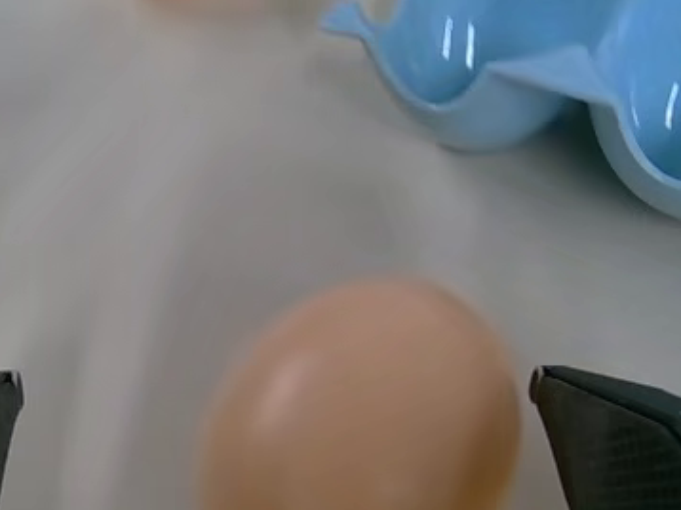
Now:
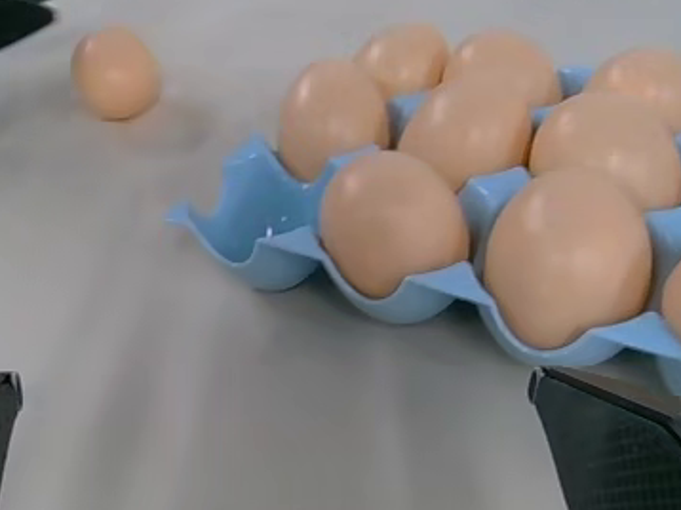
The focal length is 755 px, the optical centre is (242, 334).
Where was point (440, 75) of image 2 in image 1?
out of view
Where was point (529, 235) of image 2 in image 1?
out of view
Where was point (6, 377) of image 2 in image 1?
on the gripper
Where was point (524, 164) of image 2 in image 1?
out of view
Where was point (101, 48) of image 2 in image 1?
out of view
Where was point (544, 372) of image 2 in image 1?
on the gripper
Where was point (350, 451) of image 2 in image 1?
out of view
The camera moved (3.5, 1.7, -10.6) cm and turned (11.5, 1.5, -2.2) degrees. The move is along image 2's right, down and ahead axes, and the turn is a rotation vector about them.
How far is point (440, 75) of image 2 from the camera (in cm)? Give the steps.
In image 1: out of view, so can't triangulate
Depth by eye ≈ 29.8 cm
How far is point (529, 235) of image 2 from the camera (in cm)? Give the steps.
In image 1: out of view, so can't triangulate
Depth by eye ≈ 21.0 cm
